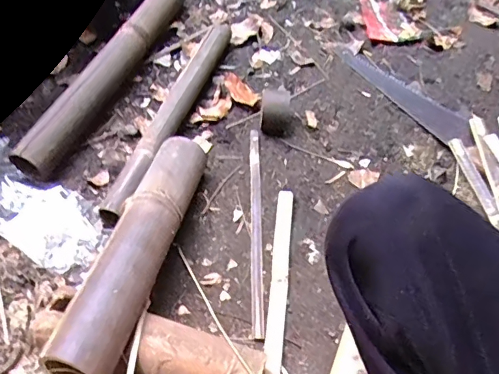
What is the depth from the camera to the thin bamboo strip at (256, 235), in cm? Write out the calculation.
Edge pixels: (254, 129), (258, 340)
Real span across the line of sight ≈ 33.3 cm
Apparent span = √((258 - 254)² + (340 - 129)²) = 211 px
Focal length ≈ 470 px
Distance from the camera = focal length × real span / apparent span = 470 × 33.3 / 211 = 74.2 cm
